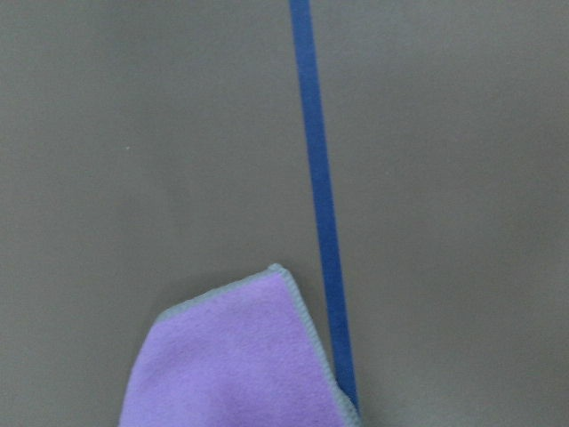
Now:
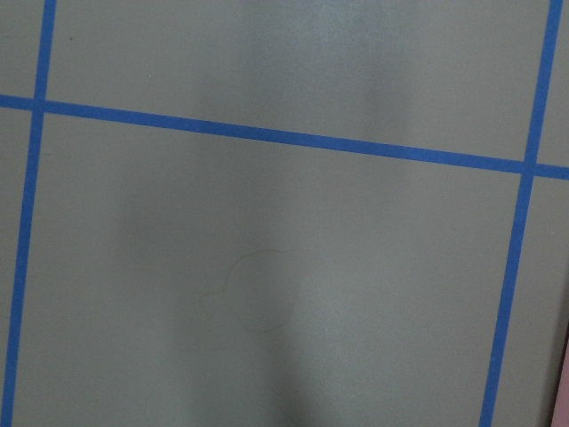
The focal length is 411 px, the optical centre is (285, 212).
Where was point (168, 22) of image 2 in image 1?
out of view
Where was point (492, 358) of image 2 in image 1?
out of view
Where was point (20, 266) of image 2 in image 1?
[318, 182]
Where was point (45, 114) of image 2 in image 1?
out of view
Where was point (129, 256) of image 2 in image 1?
[501, 115]
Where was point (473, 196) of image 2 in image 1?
out of view
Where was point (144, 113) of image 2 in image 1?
out of view
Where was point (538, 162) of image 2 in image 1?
out of view
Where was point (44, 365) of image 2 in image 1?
[393, 332]
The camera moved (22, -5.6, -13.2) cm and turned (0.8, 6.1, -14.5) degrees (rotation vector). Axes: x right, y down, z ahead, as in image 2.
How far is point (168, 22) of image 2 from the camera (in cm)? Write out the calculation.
Same point in image 1: out of view, so can't triangulate
Depth by eye: about 33.0 cm
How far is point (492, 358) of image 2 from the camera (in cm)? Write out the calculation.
Same point in image 1: out of view, so can't triangulate
Depth by eye: about 33.7 cm
